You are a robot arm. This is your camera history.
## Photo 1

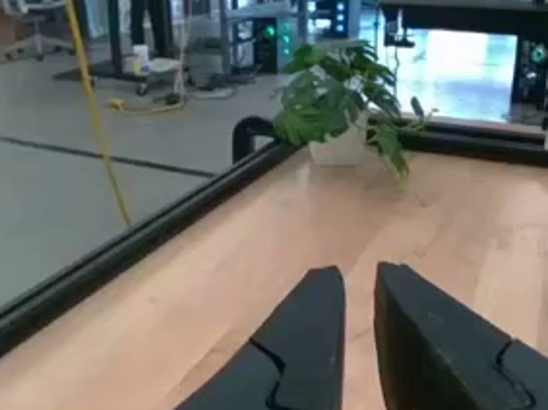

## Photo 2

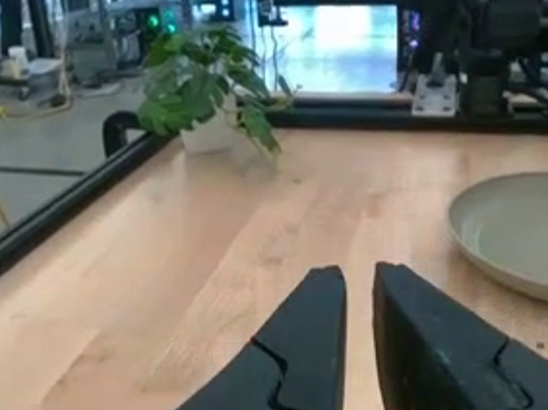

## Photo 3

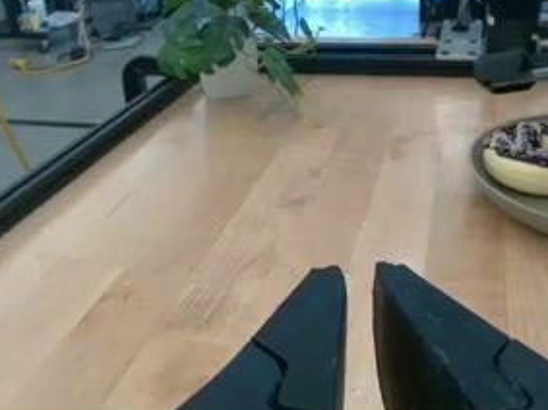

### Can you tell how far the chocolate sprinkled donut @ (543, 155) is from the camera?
43 centimetres

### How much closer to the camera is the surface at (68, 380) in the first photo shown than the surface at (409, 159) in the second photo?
26 centimetres

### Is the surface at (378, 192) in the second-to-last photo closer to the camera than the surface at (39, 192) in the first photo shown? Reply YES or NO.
YES

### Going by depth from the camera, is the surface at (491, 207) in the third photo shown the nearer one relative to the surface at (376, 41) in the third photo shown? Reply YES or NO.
YES

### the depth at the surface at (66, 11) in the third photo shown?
358 centimetres

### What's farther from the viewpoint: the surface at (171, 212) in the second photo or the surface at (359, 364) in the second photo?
the surface at (171, 212) in the second photo

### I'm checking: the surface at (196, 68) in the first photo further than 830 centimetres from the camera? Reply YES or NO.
NO

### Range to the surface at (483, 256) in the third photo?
38 centimetres

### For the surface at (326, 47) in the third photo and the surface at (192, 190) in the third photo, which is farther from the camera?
the surface at (326, 47) in the third photo

